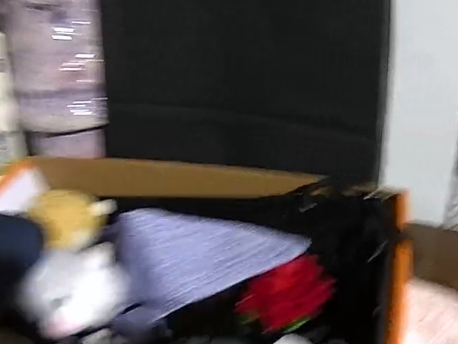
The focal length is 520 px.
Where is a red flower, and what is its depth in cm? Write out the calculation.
Position in the image: (290, 292)
Edge pixels: (245, 315), (330, 276)
Size in the image = √((330 - 245)² + (315 - 276)²) = 94 px
Real size ≈ 6.1 cm
Depth = focal length · real size / size in the image = 520 · 6.1 / 94 = 33.7 cm
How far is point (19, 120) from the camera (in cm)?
51.2
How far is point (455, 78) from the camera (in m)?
0.430
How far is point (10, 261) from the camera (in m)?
0.302
